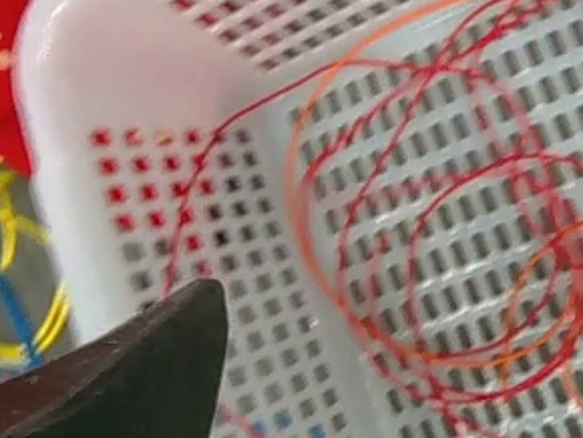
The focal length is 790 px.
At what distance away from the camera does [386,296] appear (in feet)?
1.07

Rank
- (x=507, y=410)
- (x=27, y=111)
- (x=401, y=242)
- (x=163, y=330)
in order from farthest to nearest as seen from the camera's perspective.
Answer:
(x=401, y=242)
(x=507, y=410)
(x=27, y=111)
(x=163, y=330)

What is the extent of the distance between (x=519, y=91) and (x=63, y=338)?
24.6 cm

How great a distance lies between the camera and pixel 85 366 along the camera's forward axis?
10.5cm

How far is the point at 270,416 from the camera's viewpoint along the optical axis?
293 millimetres

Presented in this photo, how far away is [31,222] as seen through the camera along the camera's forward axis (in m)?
0.41

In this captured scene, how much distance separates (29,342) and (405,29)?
0.24 meters

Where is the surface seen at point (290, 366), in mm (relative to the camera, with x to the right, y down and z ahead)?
(1, 56, 308)

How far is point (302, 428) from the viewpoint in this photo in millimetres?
301

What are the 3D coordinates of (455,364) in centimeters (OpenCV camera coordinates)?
(6.6, 5.8, 31.2)

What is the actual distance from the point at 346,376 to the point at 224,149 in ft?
0.34

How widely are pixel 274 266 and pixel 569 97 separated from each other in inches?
5.31

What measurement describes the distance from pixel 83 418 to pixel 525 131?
0.24m

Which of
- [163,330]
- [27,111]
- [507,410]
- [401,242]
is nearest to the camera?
[163,330]

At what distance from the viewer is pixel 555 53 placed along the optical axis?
293 millimetres

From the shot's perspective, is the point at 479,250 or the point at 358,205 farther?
the point at 358,205

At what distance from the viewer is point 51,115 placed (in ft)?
0.91

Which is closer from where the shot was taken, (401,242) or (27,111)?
(27,111)

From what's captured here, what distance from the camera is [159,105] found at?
12.06 inches

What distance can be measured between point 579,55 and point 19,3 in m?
0.22

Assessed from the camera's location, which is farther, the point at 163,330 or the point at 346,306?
the point at 346,306

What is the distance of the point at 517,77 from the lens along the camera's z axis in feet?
0.98

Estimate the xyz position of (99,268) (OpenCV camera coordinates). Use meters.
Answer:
(-0.061, 0.016, 0.269)
